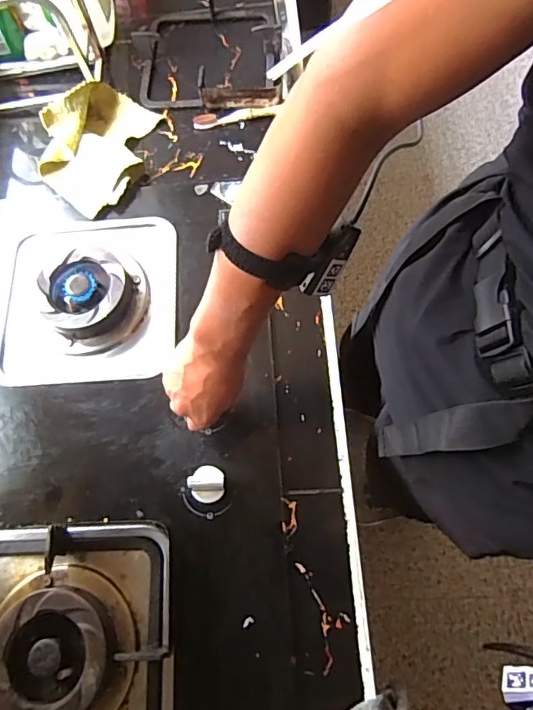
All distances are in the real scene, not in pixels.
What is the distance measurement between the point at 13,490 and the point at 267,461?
0.945ft

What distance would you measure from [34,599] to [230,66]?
77.7 cm

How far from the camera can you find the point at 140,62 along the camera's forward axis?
0.81 meters

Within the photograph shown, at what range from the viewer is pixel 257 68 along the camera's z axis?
79.7cm

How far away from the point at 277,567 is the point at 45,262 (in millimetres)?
481

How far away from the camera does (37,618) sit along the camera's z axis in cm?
49.6

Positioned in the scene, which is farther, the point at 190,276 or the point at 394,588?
the point at 394,588

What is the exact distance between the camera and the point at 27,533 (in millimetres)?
550

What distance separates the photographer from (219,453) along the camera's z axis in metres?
0.58

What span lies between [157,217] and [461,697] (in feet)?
3.76

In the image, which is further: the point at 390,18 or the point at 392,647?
the point at 392,647

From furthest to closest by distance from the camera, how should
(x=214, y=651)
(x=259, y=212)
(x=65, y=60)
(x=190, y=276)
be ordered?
1. (x=65, y=60)
2. (x=190, y=276)
3. (x=214, y=651)
4. (x=259, y=212)

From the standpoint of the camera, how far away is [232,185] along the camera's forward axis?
2.299ft

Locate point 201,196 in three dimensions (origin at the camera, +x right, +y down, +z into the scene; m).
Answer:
(-0.091, -0.219, 0.704)

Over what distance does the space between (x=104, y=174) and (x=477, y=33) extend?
0.57 meters

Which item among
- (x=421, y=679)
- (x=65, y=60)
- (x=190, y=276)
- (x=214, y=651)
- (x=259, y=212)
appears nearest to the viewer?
(x=259, y=212)

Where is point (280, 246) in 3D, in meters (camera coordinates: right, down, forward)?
(0.009, -0.078, 0.370)

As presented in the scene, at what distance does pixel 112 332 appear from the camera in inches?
24.97

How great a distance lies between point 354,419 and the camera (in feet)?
4.32

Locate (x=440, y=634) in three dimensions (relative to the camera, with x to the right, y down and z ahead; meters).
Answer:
(0.377, 0.610, 1.167)

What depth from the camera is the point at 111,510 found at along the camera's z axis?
557 millimetres

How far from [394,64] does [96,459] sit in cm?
48.7

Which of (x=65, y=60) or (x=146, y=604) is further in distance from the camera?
(x=65, y=60)
